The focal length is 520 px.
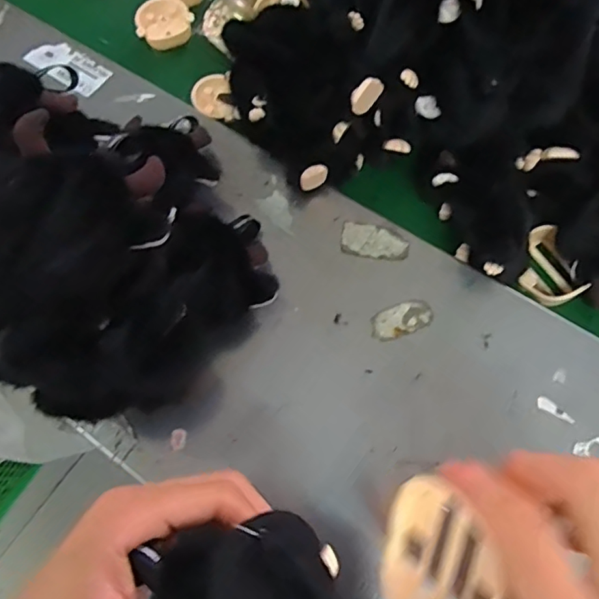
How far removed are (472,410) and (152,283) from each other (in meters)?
0.212

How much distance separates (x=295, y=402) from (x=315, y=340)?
0.142 ft

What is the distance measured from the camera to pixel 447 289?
357 mm

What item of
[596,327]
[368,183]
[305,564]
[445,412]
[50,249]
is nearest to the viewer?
[305,564]

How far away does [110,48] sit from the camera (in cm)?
48.8

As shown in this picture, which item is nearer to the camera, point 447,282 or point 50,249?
point 50,249

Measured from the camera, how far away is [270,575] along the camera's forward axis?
7.73 inches

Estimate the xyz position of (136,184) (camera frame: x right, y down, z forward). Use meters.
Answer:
(-0.090, -0.064, 0.289)

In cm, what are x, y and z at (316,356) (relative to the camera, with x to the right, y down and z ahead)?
(1.2, 3.8, 34.6)

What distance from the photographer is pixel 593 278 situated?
1.158 ft

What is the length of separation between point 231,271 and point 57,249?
0.102 metres

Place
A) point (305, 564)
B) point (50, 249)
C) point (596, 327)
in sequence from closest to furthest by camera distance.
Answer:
point (305, 564)
point (50, 249)
point (596, 327)

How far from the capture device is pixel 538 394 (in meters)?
0.327

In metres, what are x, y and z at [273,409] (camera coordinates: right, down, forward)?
(-0.017, 0.070, 0.336)

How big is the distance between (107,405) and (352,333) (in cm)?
15.7

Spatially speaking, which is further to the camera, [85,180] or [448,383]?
[448,383]

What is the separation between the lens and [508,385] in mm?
331

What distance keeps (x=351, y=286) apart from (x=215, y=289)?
96mm

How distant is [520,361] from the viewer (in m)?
0.335

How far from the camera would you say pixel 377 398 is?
336mm

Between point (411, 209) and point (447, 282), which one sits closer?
point (447, 282)

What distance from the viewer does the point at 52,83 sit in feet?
1.111
